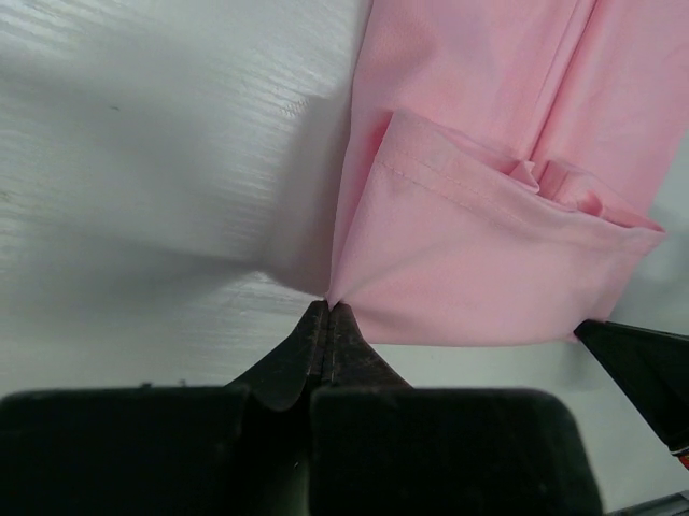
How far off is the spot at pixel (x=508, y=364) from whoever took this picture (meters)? 0.269 m.
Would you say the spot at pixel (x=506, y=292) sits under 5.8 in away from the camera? no
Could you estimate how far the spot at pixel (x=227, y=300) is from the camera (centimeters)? About 16.1 cm from the camera.
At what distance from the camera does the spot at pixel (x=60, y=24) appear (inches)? It's about 4.3 in away.
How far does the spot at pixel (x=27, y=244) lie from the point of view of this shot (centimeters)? Approximately 12.4 cm.
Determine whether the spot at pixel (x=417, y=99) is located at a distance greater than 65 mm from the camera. yes
